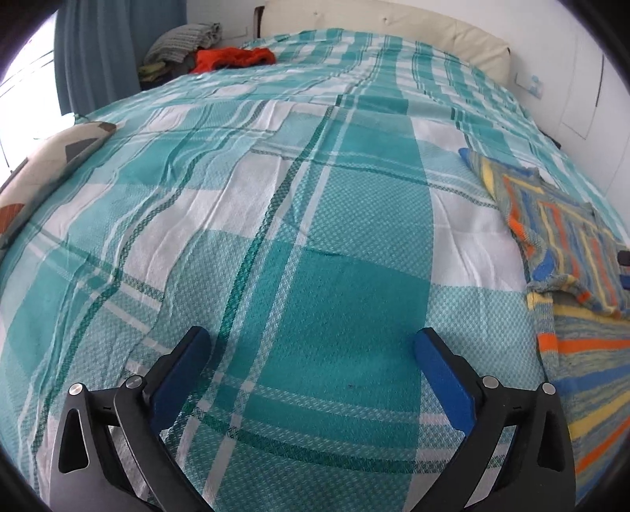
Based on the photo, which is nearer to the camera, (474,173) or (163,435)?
(163,435)

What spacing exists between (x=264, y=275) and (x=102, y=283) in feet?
0.304

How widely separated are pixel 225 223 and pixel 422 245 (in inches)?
4.17

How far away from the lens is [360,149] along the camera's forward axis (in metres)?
0.181

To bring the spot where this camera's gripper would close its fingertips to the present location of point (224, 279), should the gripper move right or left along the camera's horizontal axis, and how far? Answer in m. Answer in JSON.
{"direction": "left", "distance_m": 0.038}

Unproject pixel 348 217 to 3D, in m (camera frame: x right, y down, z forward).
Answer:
(0.021, -0.024, 0.129)

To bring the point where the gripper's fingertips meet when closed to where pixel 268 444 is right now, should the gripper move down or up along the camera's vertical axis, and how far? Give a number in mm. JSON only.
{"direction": "down", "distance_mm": 26}

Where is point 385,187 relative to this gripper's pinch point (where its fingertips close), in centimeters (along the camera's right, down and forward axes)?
(4.9, -8.2, 1.7)

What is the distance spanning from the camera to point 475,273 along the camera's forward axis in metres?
0.110

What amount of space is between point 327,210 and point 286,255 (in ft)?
0.126

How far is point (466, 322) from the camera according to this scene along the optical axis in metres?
0.093

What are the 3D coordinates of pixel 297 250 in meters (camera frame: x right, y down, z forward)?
(-0.006, -0.005, 0.114)

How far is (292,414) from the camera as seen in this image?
0.230 feet

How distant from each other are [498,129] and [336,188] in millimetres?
386

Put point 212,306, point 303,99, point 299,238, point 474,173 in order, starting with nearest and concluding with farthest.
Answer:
point 212,306 < point 299,238 < point 474,173 < point 303,99

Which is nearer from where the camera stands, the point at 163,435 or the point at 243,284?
the point at 163,435

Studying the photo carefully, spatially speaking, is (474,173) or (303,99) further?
(303,99)

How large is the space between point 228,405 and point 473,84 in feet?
4.530

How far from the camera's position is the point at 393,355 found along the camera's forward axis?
0.085 meters

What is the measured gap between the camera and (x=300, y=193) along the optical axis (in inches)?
5.51

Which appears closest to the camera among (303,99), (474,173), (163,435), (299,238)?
(163,435)

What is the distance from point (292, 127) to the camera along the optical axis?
20.2 cm

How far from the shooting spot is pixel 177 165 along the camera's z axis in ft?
0.535

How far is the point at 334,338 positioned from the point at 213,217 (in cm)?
9.1

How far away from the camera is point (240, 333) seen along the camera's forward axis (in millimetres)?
88

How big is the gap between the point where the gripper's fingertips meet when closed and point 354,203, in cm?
7.3

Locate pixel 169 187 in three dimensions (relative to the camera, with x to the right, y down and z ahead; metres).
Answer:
(-0.099, -0.052, 0.145)
